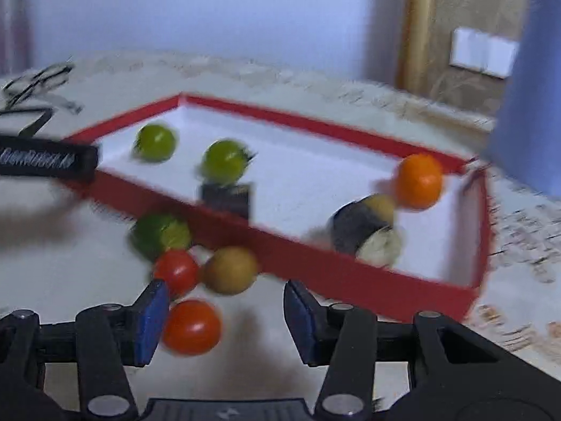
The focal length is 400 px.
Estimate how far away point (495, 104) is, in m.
0.795
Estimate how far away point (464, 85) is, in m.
0.808
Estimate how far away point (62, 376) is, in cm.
14.5
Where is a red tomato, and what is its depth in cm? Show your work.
Location: (190, 328)
Edge pixels: (190, 356), (196, 298)
Size in the image = √((196 - 190)² + (356 - 298)²) = 58 px
Physical size ≈ 2.6 cm
Distance = focal length × physical size / size in the image = 400 × 2.6 / 58 = 17.9 cm
